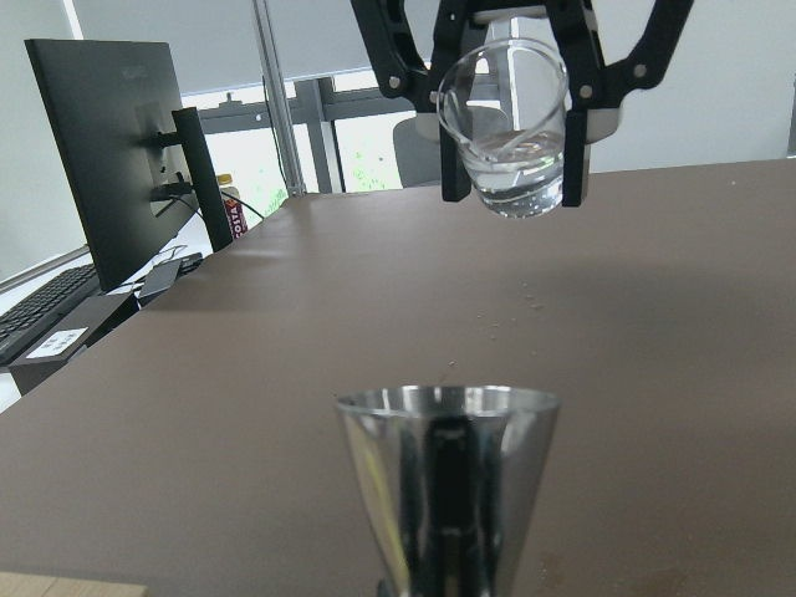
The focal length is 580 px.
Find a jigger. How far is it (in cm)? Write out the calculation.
Position in the image: (449, 459)
Endpoints: (361, 491), (536, 491)
Apparent size = 536 - 361 = 175 px
Physical size ~ 3.6 cm
Distance from the camera = focal length * physical size / apparent size = 580 * 3.6 / 175 = 11.9 cm
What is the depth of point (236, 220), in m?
1.200
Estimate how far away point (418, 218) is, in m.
1.020
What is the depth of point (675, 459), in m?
0.399
